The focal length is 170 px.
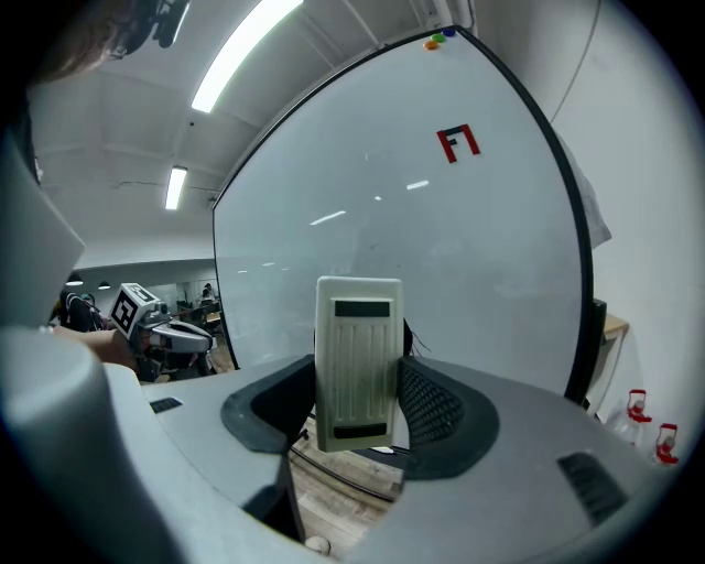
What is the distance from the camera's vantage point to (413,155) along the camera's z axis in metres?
0.212

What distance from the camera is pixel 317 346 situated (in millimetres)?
91

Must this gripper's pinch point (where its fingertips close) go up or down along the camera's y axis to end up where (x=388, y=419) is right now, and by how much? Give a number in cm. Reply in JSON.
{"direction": "down", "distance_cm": 3.7}

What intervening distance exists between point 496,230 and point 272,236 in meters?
0.468

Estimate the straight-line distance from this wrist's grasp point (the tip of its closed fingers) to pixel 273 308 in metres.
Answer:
0.399

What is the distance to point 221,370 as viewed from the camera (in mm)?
2114

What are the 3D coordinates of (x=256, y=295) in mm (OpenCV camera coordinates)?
(-317, 59, 492)

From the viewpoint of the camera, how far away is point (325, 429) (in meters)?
0.079

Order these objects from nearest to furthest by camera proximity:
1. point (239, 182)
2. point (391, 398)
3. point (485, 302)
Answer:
point (391, 398) < point (485, 302) < point (239, 182)

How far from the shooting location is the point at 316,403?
0.084 m

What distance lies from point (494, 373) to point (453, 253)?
18.5cm

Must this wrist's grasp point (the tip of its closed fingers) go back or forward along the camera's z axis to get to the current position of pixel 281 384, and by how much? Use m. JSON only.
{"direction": "back", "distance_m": 0.044}

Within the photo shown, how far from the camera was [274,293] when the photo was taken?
0.426 meters

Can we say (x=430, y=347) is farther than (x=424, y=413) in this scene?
Yes

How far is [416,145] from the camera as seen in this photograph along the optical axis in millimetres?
206

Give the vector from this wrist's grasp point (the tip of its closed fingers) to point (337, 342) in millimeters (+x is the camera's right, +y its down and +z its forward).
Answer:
(-2, -17, -16)

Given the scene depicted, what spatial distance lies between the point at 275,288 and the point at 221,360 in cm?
346.7

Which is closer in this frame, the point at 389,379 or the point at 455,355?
the point at 389,379

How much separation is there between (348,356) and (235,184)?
804mm

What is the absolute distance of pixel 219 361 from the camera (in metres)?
2.421

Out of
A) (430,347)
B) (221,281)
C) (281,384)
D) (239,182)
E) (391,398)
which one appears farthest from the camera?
(221,281)

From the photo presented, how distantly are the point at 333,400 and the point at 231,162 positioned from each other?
392.7 cm

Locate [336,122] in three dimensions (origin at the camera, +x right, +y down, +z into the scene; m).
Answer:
(-0.037, -0.327, 0.275)

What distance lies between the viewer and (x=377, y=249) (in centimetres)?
26.0

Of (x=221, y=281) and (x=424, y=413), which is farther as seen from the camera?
(x=221, y=281)

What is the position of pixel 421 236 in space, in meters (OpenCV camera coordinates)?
(0.095, -0.059, 0.222)

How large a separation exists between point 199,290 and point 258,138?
450.0cm
